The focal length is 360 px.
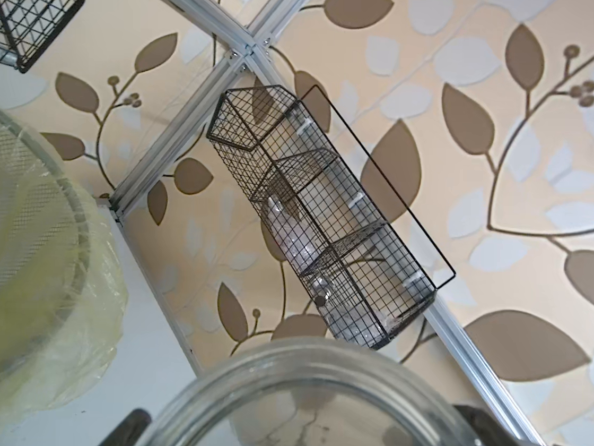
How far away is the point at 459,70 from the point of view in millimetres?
507

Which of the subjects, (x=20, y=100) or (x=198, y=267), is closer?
(x=20, y=100)

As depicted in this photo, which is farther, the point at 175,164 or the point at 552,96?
the point at 175,164

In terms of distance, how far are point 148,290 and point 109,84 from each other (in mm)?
339

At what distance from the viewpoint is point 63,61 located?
491mm

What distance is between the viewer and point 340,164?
55.4cm

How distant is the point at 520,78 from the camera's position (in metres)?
0.474

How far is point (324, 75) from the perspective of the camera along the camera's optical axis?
0.594 meters

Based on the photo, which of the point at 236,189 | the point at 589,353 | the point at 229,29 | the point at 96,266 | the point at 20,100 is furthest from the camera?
the point at 236,189

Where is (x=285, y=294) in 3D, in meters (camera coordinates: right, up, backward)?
(-0.019, -0.121, -0.636)

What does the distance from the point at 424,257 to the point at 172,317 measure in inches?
20.37

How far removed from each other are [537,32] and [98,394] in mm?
758

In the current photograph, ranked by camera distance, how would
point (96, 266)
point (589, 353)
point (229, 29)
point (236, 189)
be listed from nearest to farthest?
1. point (96, 266)
2. point (589, 353)
3. point (229, 29)
4. point (236, 189)

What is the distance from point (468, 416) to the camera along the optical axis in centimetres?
8.6

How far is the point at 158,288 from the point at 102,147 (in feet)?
0.936

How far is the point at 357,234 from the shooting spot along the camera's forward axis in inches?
21.38

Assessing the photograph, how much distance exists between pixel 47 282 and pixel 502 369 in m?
0.536

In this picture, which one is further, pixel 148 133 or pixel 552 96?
pixel 148 133

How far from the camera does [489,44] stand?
490 millimetres

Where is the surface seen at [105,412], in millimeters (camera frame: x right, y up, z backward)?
(-264, -245, -497)

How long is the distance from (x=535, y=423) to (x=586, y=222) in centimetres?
26.0

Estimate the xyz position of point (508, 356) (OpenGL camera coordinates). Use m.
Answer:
(0.292, -0.172, -0.477)

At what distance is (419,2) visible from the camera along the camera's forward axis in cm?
53.1
